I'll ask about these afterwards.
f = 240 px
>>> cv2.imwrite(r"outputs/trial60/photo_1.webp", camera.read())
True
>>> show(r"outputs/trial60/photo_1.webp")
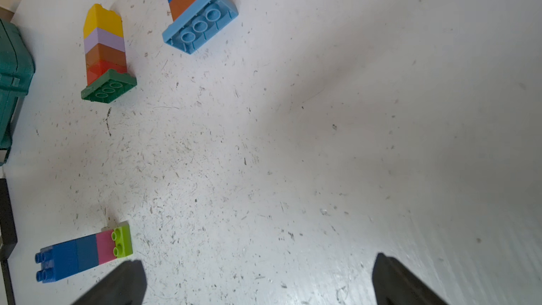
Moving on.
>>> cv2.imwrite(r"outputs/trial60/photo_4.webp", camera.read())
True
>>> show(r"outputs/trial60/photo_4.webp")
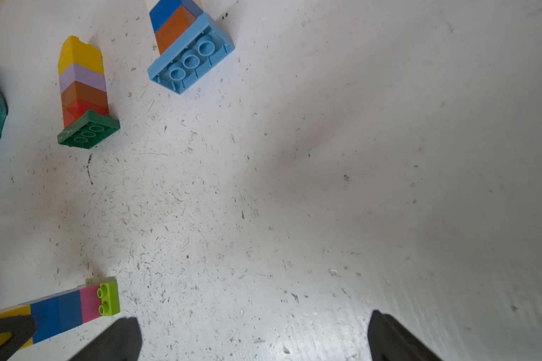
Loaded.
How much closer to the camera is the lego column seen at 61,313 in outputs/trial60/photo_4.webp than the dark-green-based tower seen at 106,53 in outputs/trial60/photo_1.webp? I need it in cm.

5.3cm

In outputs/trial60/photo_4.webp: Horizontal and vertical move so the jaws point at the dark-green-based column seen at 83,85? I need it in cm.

left 17.7cm; up 7.4cm

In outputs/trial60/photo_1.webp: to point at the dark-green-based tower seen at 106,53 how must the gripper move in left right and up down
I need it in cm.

left 17.6cm; up 4.8cm

